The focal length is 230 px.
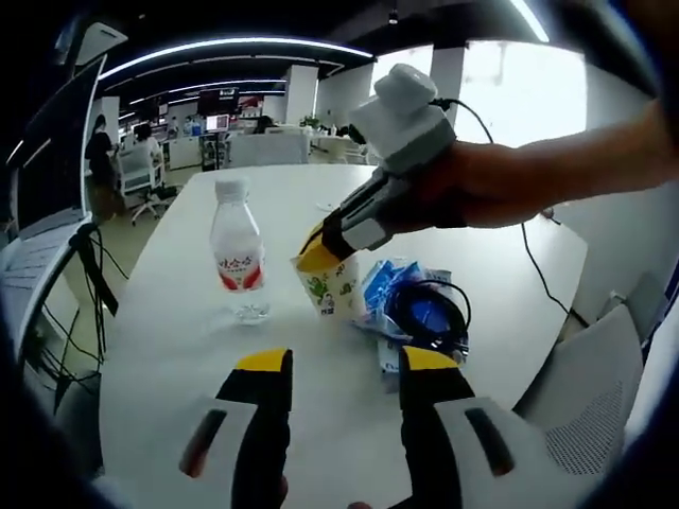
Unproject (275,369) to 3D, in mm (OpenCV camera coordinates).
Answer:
(-31, 52, 86)

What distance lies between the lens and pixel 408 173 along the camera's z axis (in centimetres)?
15.5

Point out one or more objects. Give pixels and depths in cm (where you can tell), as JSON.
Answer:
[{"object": "white paper cup", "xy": [333, 288], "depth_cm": 21.6}, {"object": "white table", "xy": [191, 350], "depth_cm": 19.7}, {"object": "clear water bottle", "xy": [236, 250]}, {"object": "coiled black cable", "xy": [430, 315]}, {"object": "blue packet", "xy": [382, 284], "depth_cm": 31.1}]

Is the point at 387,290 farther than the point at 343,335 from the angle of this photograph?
Yes

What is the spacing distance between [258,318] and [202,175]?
0.894m

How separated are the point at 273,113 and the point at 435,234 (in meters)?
6.277

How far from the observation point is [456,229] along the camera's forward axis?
589 millimetres

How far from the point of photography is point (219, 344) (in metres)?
0.216

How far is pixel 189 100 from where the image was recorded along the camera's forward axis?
3881 millimetres

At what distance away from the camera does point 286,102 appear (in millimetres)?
4692

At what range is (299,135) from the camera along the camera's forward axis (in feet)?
3.633

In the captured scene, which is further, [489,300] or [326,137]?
[326,137]

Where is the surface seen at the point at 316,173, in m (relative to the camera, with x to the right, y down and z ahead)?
(-0.128, -0.343, 0.920)

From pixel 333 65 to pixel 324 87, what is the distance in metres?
1.121

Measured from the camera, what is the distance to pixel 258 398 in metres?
0.063

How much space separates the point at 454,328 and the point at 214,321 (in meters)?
0.312

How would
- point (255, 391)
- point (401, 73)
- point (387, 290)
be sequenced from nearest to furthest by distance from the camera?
point (255, 391) < point (401, 73) < point (387, 290)

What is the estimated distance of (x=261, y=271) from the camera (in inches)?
8.67
